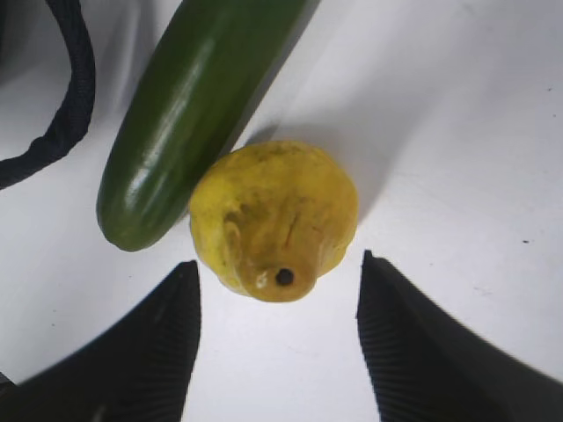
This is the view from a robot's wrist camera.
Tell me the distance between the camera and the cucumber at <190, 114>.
approximately 18.5 centimeters

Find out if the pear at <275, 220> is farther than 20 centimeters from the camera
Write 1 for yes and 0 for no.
0

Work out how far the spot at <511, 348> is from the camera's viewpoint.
approximately 20.5 centimeters

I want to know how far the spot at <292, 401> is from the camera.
approximately 24.3 centimeters

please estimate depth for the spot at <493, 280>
approximately 20.1 centimeters

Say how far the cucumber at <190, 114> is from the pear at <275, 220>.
approximately 6.8 centimeters

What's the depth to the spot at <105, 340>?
approximately 7.8 centimeters

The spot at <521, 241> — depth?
approximately 19.5 centimeters

